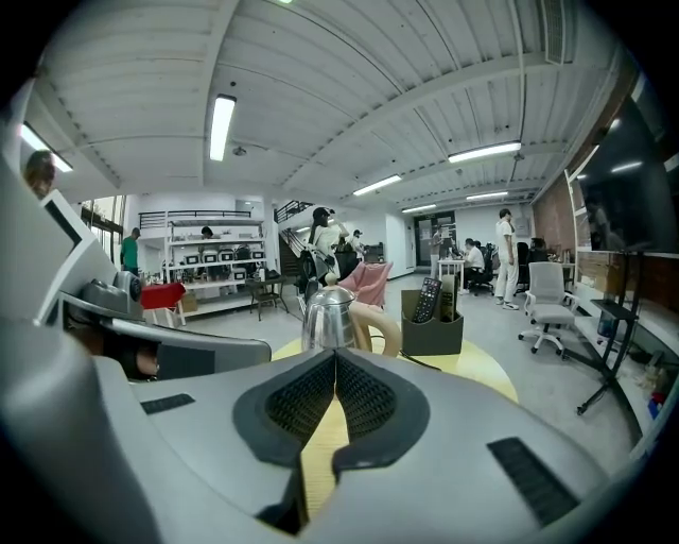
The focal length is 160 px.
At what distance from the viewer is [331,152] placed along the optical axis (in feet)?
7.671

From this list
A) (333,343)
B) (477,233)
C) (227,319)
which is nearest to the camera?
(333,343)

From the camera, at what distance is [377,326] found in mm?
246

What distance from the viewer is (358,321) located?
0.879 feet

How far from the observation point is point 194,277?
8.836 feet

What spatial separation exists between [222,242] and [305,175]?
2255 mm

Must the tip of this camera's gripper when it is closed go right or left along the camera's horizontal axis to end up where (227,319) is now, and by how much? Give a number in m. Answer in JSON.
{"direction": "left", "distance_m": 1.930}

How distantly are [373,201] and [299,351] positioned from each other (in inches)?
211.34

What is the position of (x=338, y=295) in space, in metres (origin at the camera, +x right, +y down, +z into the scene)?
(0.005, 0.050, 0.292)

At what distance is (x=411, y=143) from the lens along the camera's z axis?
2.268 m

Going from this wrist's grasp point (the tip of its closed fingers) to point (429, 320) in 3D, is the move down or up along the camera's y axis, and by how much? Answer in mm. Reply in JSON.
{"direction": "down", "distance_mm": 80}

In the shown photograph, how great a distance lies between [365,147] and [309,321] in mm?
3179

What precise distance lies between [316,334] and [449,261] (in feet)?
13.143

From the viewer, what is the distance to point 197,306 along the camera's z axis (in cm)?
252.7

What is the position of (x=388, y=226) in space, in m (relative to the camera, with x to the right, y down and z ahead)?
(1.663, -1.327, 4.854)

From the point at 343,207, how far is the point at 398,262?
2.593m

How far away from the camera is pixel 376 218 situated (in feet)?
16.401

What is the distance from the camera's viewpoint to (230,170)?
2643 millimetres

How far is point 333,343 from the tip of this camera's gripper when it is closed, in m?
0.178

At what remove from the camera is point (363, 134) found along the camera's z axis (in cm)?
188.1

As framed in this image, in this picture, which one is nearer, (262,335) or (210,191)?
(262,335)

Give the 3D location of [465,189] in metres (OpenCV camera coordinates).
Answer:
(3.888, -2.384, 3.769)

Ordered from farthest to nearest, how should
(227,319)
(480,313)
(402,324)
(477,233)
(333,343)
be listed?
(477,233) > (227,319) > (480,313) > (402,324) > (333,343)

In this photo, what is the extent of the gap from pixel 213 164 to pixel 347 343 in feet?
12.214

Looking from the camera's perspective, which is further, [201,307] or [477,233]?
[477,233]

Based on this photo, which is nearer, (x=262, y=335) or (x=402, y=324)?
(x=402, y=324)

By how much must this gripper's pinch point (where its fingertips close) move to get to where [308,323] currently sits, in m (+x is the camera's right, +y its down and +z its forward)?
(-0.047, 0.051, 0.186)
